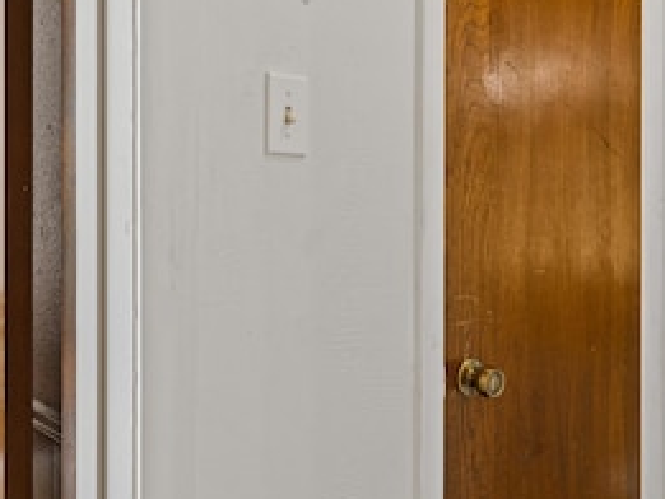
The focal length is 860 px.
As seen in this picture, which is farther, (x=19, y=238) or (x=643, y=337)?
(x=643, y=337)

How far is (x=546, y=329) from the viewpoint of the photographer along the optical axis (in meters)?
1.65

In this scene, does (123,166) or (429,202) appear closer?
(123,166)

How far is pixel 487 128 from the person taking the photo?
5.00 feet

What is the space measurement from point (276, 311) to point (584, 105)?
928 millimetres

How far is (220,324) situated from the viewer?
1029 mm

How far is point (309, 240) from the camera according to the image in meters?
1.12

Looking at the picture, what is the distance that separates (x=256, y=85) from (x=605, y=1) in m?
1.00

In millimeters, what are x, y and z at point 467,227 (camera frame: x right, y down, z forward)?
(239, -39, 1492)

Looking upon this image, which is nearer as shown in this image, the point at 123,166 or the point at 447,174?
the point at 123,166

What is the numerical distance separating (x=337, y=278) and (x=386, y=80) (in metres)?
0.29

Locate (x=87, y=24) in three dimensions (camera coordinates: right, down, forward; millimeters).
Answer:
(-286, -267, 1022)

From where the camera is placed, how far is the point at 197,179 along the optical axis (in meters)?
1.00

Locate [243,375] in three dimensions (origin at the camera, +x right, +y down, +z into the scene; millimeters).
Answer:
(-106, 152, 1053)

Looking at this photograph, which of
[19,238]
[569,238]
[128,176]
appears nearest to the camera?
[128,176]

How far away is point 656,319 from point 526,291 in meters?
0.44

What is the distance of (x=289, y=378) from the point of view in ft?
3.61

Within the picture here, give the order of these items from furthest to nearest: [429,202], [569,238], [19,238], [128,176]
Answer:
[569,238] > [429,202] > [19,238] > [128,176]

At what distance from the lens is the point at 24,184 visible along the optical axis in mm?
1150

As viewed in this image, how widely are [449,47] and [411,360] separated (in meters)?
0.54

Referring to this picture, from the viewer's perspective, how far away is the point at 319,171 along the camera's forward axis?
3.70 feet

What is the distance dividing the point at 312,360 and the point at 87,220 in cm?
33

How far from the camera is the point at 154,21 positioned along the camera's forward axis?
0.96 metres
